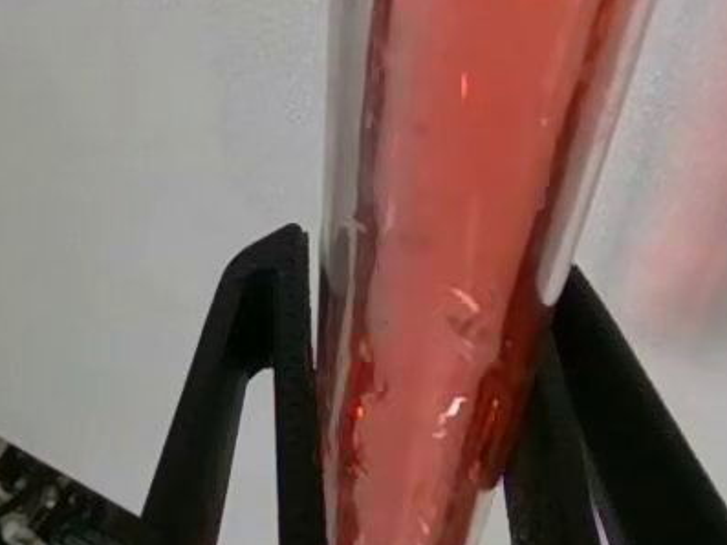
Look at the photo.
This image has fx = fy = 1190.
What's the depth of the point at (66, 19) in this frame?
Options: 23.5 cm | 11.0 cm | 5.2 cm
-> 23.5 cm
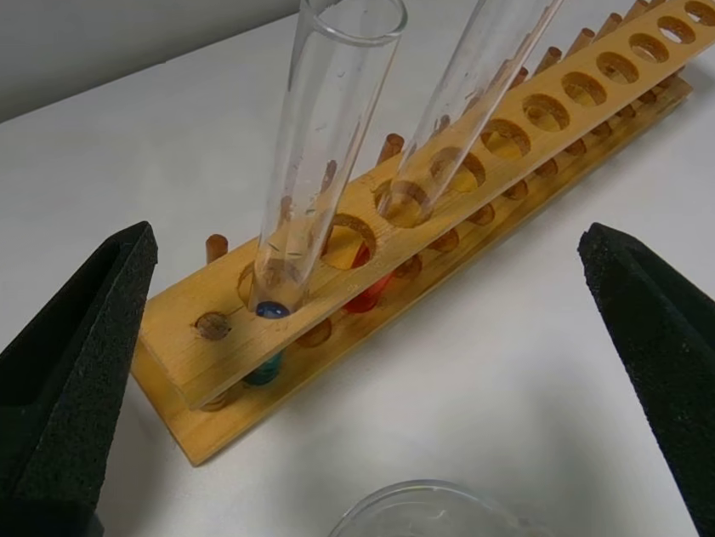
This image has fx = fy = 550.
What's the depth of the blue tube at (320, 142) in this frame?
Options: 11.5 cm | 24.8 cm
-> 11.5 cm
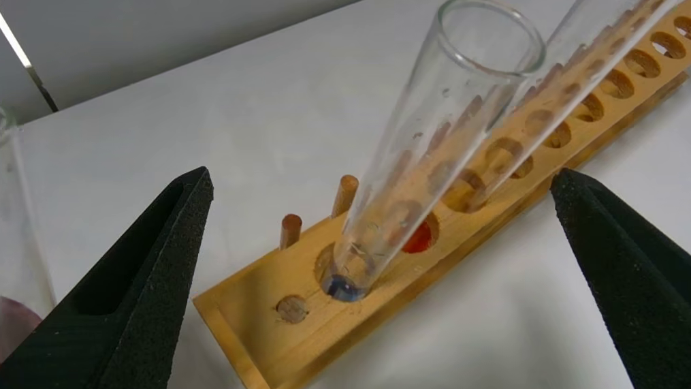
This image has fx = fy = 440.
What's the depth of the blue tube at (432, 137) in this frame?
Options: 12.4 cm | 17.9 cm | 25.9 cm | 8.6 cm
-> 8.6 cm
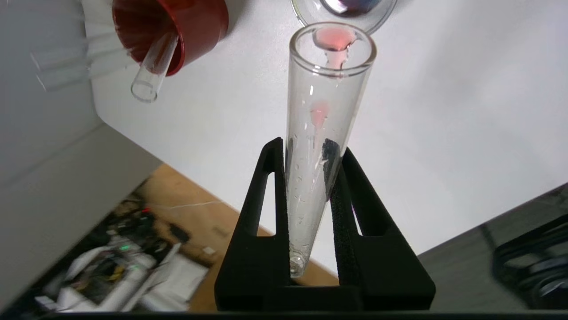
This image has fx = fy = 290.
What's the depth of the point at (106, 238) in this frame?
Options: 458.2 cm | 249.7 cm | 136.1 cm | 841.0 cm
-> 249.7 cm
